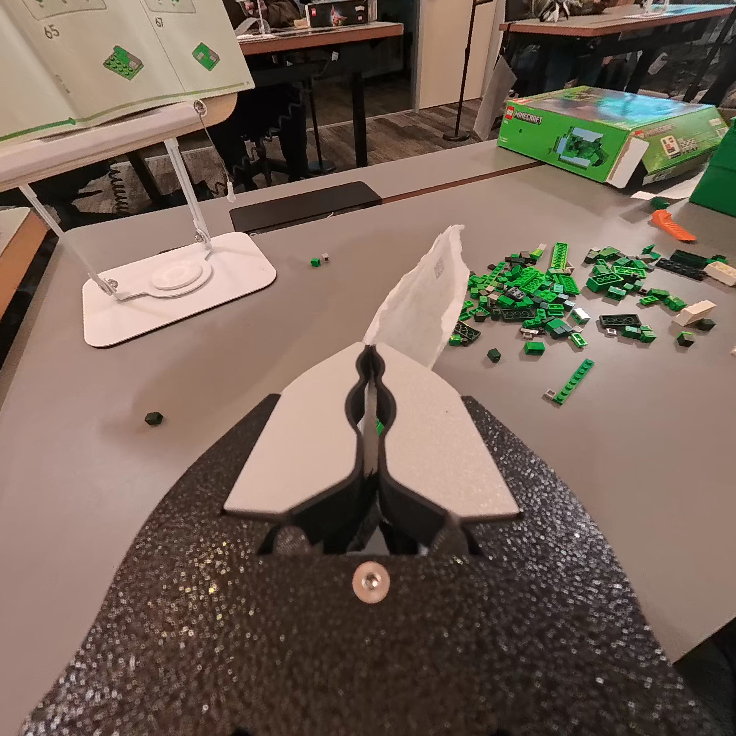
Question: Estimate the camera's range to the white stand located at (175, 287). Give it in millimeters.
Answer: 387

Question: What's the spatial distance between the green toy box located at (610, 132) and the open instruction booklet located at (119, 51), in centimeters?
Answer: 65.1

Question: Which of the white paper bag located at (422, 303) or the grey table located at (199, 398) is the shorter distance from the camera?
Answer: white paper bag

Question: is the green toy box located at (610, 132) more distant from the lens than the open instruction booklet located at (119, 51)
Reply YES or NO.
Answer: YES

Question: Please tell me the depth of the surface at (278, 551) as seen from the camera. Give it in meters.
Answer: 0.057

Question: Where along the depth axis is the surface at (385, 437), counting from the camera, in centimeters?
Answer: 8.2

